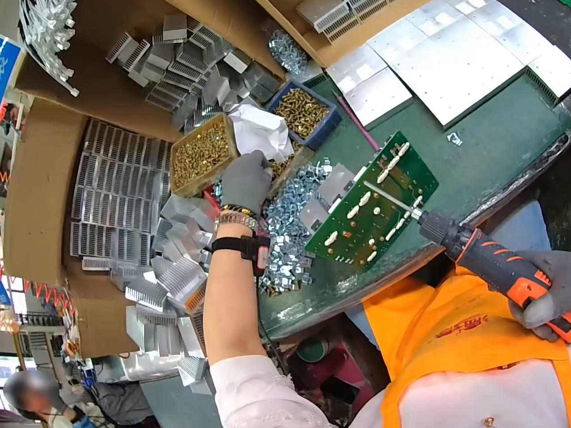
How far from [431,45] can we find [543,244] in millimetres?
471

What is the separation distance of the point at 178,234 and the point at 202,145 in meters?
0.205

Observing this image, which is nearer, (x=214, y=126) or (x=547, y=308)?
(x=547, y=308)

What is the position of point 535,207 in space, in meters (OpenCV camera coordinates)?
(0.518, 0.000, 0.398)

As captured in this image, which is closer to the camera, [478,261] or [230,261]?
[478,261]

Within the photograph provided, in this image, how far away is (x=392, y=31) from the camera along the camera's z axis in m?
0.441

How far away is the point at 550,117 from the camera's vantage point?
28.0 cm

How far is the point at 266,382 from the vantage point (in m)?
0.268

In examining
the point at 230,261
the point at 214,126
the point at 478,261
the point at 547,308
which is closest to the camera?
the point at 547,308

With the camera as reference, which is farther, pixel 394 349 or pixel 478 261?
pixel 394 349

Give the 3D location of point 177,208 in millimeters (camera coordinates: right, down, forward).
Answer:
(-257, -10, 616)

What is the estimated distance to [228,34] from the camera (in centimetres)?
41.8

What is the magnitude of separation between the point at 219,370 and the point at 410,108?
517 mm

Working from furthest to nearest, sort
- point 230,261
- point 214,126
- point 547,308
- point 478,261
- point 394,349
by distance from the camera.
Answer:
point 214,126 > point 394,349 > point 230,261 > point 478,261 > point 547,308

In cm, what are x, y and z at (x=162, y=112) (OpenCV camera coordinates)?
(-33.0, -25.3, 63.2)

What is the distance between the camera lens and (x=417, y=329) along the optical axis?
454 millimetres

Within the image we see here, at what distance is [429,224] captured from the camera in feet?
0.793

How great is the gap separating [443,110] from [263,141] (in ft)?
1.152

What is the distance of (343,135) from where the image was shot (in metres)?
0.502

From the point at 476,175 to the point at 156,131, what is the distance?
0.703m

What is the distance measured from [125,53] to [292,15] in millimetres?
408

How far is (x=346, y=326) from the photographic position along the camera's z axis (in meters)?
0.867

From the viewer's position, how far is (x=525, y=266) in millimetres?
176
